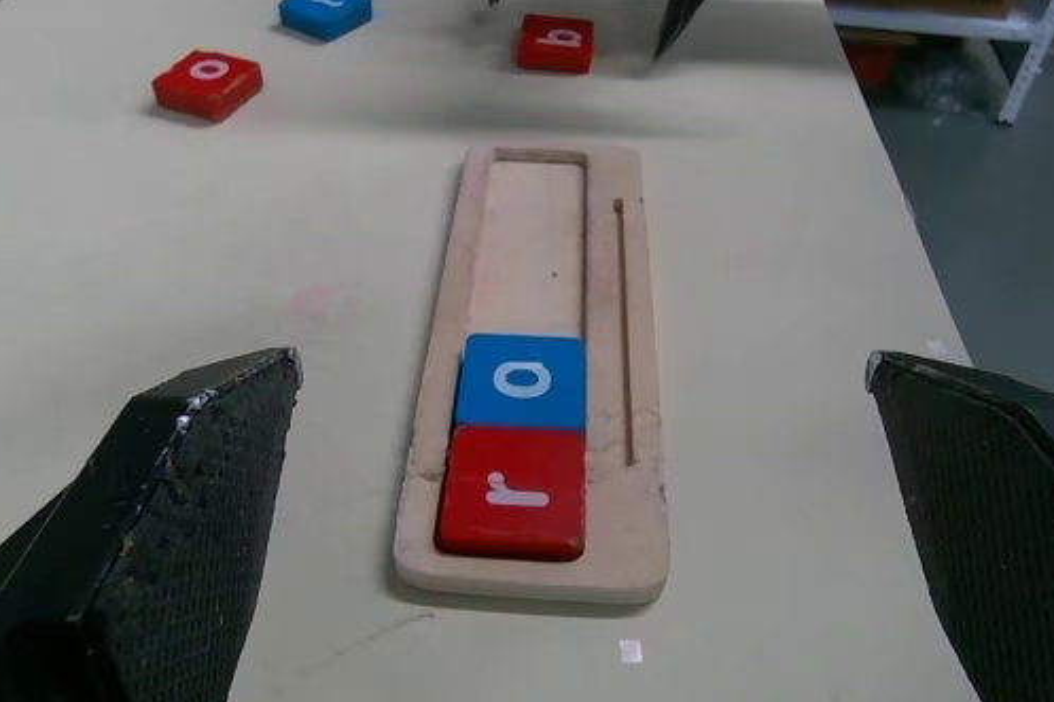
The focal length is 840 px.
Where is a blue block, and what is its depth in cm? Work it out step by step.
Location: (520, 380)
Edges: (460, 379), (583, 384)
Size in the image = √((583 - 460)² + (384 - 379)²) = 123 px
Physical size ≈ 3.4 cm
Distance from the camera = focal length · physical size / size in the image = 840 · 3.4 / 123 = 23.2 cm
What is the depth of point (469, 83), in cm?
36.2
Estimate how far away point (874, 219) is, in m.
0.307
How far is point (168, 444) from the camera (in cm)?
7.0
